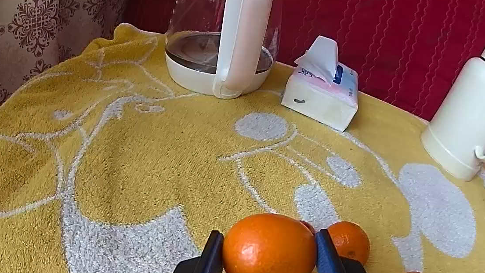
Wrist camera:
Prompt: Now determine: the yellow towel seen at <130, 159> or the cream thermos seen at <479, 111>, which is farther from the camera?
Response: The cream thermos

Prompt: Planning a pinch grasp: is the tissue pack seen at <322, 88> narrower than the 0.1 m finger gap? Write 1 for yes and 0 for no.
Response: 1

